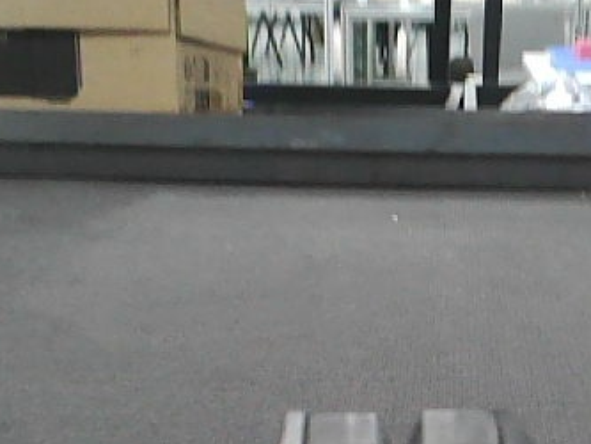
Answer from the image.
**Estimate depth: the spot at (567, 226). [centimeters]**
~78.2 cm

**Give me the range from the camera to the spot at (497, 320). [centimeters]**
~58.8 cm

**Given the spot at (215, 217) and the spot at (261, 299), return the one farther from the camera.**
the spot at (215, 217)

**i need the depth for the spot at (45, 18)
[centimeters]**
~98.2 cm

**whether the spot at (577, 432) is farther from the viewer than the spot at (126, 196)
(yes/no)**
no

